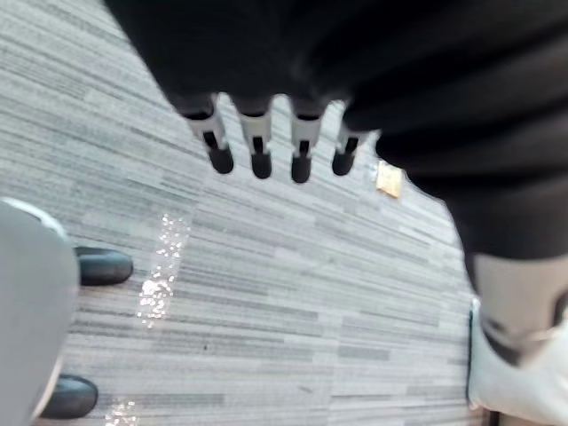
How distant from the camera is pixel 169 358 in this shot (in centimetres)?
55.1

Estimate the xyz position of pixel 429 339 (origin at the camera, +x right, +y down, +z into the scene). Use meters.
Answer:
(0.511, 0.428, 0.976)

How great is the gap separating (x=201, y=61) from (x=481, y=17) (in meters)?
0.126

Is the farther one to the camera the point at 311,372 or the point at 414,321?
the point at 414,321

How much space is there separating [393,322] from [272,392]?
1.513 feet

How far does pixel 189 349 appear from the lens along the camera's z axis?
0.571 m

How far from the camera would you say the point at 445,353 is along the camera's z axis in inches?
39.94

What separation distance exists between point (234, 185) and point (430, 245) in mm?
802

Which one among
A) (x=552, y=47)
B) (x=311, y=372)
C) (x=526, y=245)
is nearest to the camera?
(x=552, y=47)

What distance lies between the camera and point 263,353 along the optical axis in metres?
0.653

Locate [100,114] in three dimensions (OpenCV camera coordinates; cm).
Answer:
(-37.6, -21.3, 53.4)

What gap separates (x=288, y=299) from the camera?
2.304ft

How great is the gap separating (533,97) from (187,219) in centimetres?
58.7

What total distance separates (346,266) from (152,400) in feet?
1.867

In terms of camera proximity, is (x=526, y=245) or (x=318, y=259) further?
(x=318, y=259)

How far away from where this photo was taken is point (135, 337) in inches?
20.71

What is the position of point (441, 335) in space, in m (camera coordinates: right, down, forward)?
(0.574, 0.431, 1.013)

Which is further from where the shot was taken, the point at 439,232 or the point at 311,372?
the point at 439,232

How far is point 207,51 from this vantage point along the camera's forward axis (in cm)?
13.7

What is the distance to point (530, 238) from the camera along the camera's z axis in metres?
0.166

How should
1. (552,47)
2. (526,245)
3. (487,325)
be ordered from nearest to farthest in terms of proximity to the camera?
(552,47)
(526,245)
(487,325)

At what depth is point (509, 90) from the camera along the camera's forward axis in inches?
4.56

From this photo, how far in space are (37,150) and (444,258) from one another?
1.257 m
